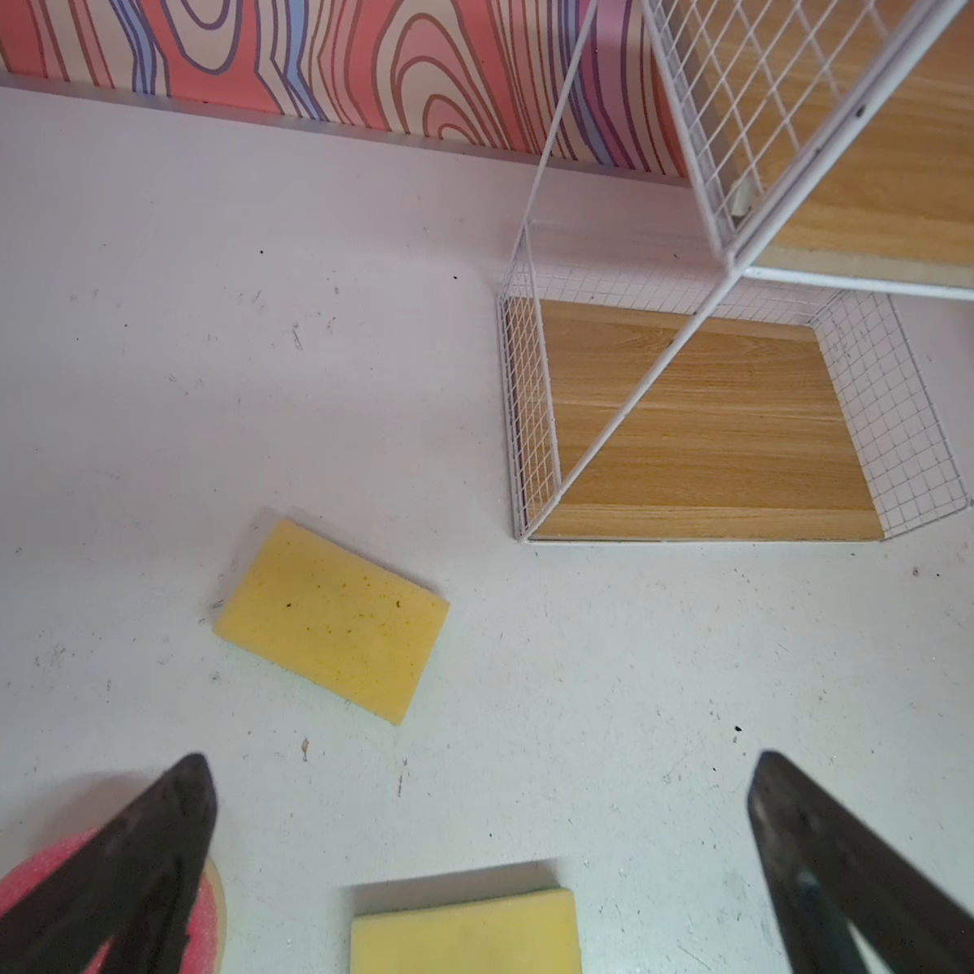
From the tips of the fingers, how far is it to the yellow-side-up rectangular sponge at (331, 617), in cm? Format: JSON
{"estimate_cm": 23.2}
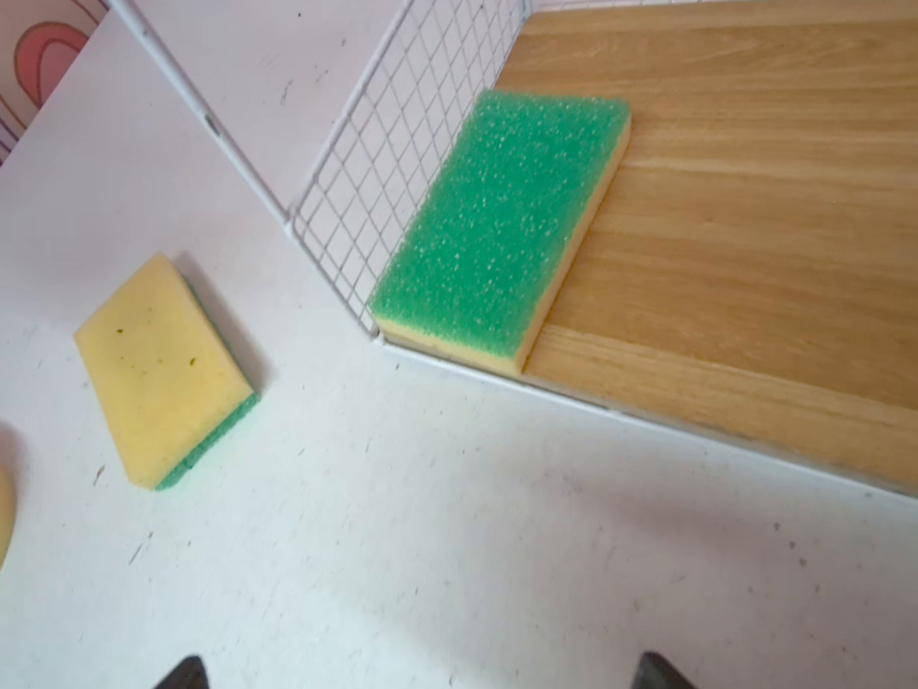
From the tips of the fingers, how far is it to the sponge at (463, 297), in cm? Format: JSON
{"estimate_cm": 13.8}
